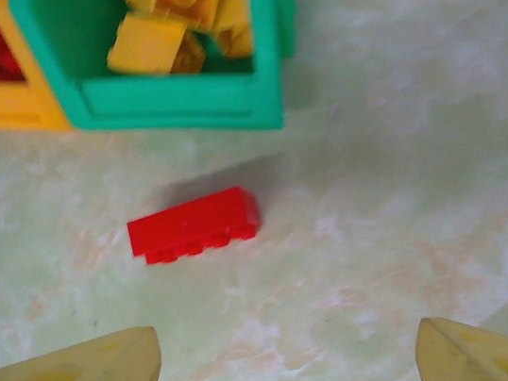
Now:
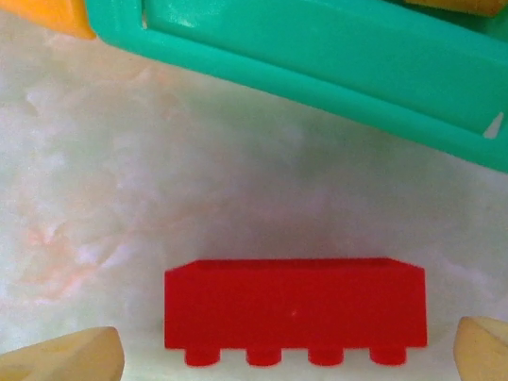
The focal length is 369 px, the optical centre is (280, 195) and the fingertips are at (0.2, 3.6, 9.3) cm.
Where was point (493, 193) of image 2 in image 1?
[301, 143]
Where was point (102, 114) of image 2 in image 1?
[94, 167]
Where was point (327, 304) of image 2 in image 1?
[199, 214]
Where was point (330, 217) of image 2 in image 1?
[218, 183]
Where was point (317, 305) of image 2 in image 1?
[195, 216]
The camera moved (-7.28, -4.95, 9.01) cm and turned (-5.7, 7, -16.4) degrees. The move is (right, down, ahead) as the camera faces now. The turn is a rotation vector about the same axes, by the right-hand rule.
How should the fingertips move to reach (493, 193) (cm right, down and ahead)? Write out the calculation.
In image 1: (301, 143)
Lens distortion: small
Corrected for the turn = (301, 143) rotated by (5.7, -7, 16.4) degrees = (276, 107)
Shift in x = 276 - 493 = -217 px
Pixels from centre = 276 - 280 = -4 px
Depth = (focal length · move right - pixels from centre · move ahead) / shift = (369 · (-7.28) - (-4) · 9.01) / (-217) = (-2686.32 - (-36.04)) / (-217) = -2650.28 / (-217) = 12.2 cm
Right of the camera = (x - centre x) · depth / focal length = (493 - 280) · 12.2 / 369 = 7.0 cm
Down from the camera = (y - centre y) · depth / focal length = (193 - 195) · 12.2 / 369 = -0.1 cm
From the fingertips = (right, down, depth) - fingertips = (7.0, -0.1, 12.2) - (0.2, 3.6, 9.3) = (6.8, -3.7, 2.9) cm
Would closing now pinch that exact spot? no
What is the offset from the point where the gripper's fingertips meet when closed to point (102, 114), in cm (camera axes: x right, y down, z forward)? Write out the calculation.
In image 1: (94, 167)
Lens distortion: small
Corrected for the turn = (94, 167) rotated by (5.7, -7, 16.4) degrees = (52, 63)
Shift in y = 63 - 114 = -51 px
Pixels from centre = 63 - 195 = -132 px
Depth = (focal length · move down - pixels from centre · move ahead) / shift = (369 · (-4.95) - (-132) · 9.01) / (-51) = (-1826.55 - (-1189.32)) / (-51) = -637.23 / (-51) = 12.5 cm
Right of the camera = (x - centre x) · depth / focal length = (102 - 280) · 12.5 / 369 = -6.0 cm
Down from the camera = (y - centre y) · depth / focal length = (114 - 195) · 12.5 / 369 = -2.7 cm
From the fingertips = (right, down, depth) - fingertips = (-6.0, -2.7, 12.5) - (0.2, 3.6, 9.3) = (-6.2, -6.3, 3.2) cm
Would closing now pinch that exact spot? no
